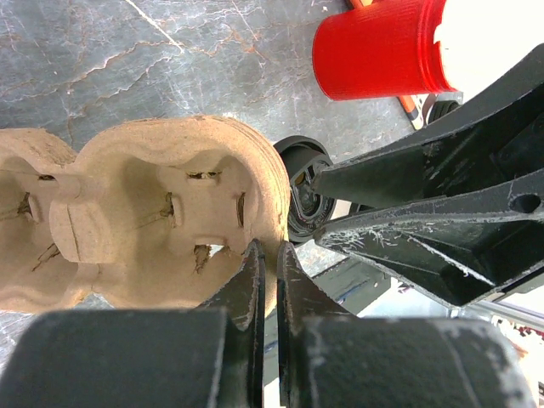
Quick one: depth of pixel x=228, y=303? 81 mm
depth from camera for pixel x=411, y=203 140 mm
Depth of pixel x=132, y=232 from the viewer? 172 mm
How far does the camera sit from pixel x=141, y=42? 272 mm
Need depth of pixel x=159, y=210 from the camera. 191 mm
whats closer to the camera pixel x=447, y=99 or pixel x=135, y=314 pixel x=135, y=314
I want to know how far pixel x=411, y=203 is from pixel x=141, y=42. 251 mm
